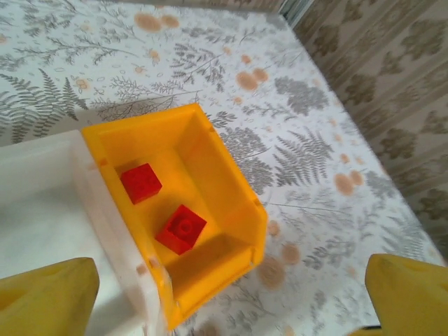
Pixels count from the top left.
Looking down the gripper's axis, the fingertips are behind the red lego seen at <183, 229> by 141 millimeters.
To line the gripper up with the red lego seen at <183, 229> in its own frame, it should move 44 millimeters left and 95 millimeters down.
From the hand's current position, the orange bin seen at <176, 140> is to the left.
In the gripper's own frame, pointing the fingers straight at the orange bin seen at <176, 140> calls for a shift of 61 millimeters left and 38 millimeters down.
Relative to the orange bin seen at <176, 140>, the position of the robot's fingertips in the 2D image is lower.
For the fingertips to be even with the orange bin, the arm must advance 233 millimeters.
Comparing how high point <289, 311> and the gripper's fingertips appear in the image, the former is lower.
